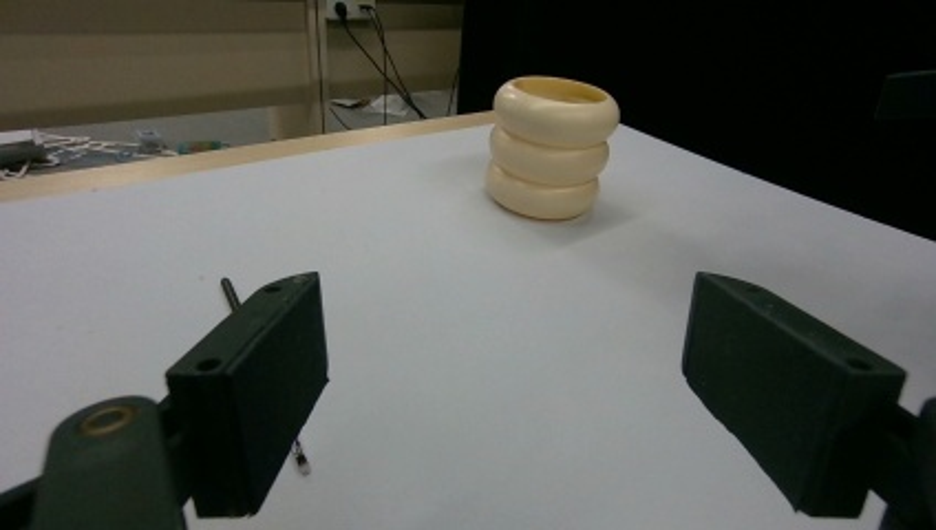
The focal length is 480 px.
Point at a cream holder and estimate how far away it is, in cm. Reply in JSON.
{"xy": [557, 115], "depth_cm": 35.7}
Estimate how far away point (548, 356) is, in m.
0.276
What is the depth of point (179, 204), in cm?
41.1
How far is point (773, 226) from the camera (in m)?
0.423
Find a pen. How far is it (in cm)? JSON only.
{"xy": [226, 281], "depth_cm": 31.6}
